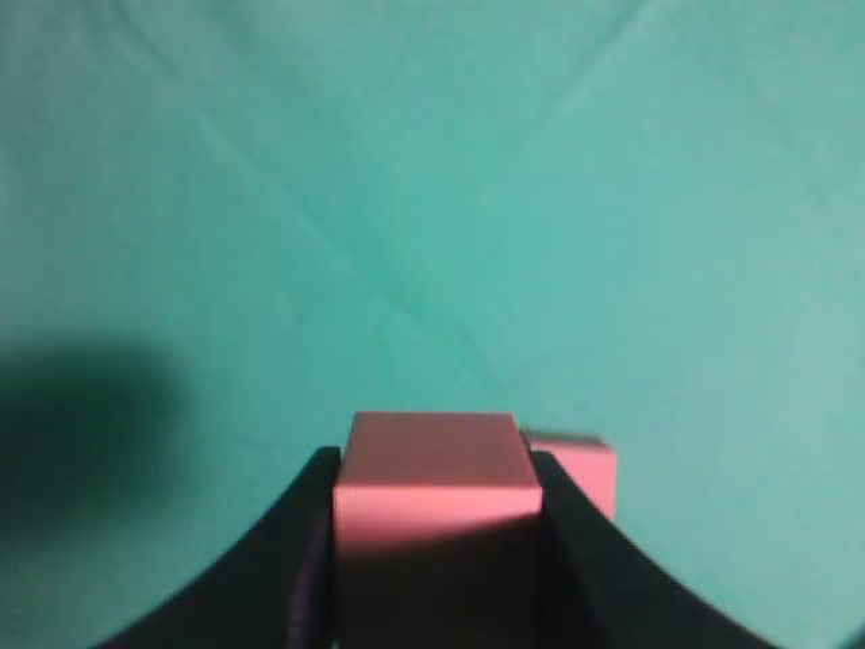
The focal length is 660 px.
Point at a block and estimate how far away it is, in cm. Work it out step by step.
Pixel: (437, 494)
Opposite edges: (335, 530), (538, 530)
Span in pixels = 538 - 335 = 203 px
Actual span ≈ 3.0 cm
Depth = focal length × actual span / span in pixels = 660 × 3.0 / 203 = 9.8 cm
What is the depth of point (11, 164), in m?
0.279
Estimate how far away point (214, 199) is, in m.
0.273
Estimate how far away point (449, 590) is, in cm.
10.0
